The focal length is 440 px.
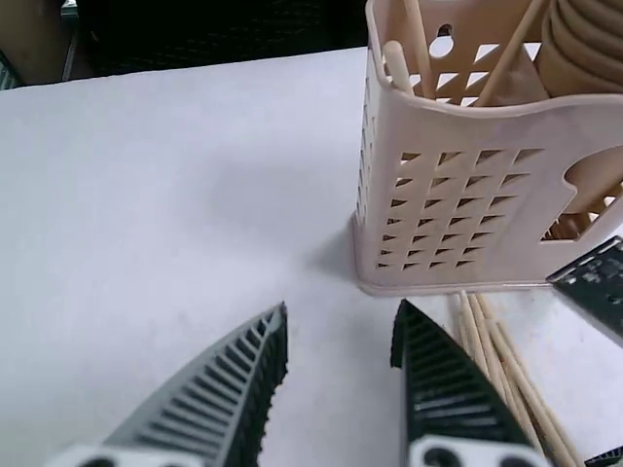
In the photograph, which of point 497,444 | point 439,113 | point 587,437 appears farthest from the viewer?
point 587,437

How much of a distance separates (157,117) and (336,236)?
221mm

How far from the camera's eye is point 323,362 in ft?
0.90

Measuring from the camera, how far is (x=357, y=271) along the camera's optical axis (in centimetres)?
30.6

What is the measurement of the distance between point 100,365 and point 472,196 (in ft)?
0.81

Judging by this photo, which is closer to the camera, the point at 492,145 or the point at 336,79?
the point at 492,145

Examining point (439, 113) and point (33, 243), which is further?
point (33, 243)

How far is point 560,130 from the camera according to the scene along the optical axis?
172 millimetres

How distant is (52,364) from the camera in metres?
0.29

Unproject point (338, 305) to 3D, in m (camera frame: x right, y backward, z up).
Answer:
(0.019, -0.296, -0.046)

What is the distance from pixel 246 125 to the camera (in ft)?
1.32

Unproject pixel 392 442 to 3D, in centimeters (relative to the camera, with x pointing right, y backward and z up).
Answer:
(4.5, -24.2, -11.2)

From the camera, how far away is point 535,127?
17.1cm

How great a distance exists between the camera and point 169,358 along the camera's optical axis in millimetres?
285

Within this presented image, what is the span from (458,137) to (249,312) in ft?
0.60

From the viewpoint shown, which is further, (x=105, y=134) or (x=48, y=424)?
(x=105, y=134)

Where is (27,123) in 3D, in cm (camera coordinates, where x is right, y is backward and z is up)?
(-27.6, -43.0, 11.2)

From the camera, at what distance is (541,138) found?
0.18m

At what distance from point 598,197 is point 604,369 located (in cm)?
10.1

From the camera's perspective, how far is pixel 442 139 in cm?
17.8

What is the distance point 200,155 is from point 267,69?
126 millimetres

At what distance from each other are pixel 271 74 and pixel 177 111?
10.0 cm

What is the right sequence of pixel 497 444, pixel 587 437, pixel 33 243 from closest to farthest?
1. pixel 497 444
2. pixel 587 437
3. pixel 33 243
